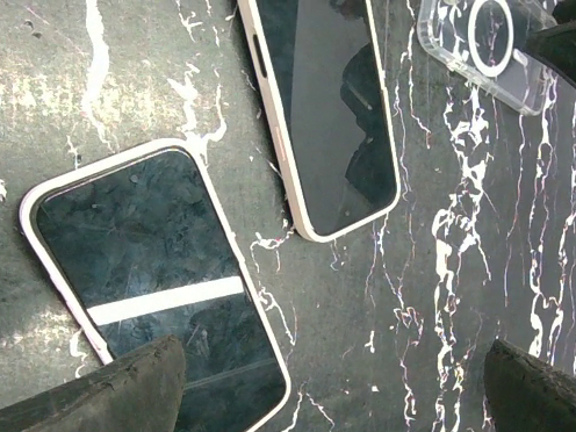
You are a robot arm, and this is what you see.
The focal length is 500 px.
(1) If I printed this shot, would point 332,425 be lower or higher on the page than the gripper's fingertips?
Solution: lower
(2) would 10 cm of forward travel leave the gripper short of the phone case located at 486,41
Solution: yes
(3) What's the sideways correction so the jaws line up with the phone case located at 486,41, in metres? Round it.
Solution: 0.10 m right
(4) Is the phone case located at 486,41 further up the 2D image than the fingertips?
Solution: yes
